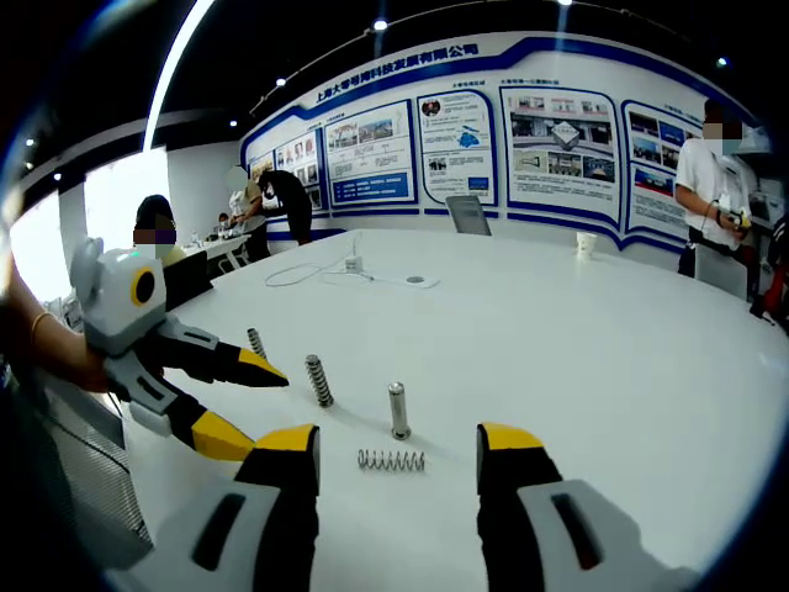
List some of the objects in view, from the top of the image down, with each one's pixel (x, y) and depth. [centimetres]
- gray chair: [467, 213], 135.4 cm
- white paper cup: [586, 241], 63.1 cm
- white power adapter: [353, 264], 60.5 cm
- metal spring: [253, 334], 27.3 cm
- metal spring: [313, 365], 21.9 cm
- metal spring: [366, 459], 17.8 cm

